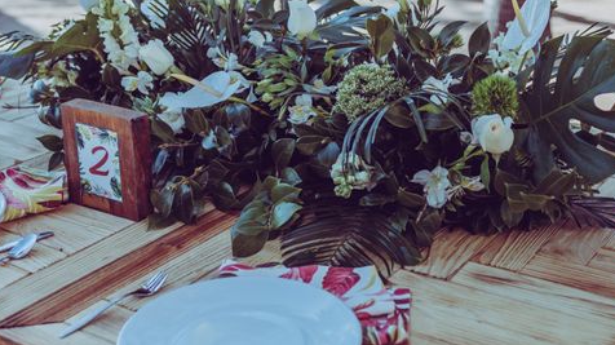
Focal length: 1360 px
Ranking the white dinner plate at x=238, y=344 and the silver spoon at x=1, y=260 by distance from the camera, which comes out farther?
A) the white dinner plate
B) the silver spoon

B

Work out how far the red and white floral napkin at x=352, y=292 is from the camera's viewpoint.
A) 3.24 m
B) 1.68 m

B

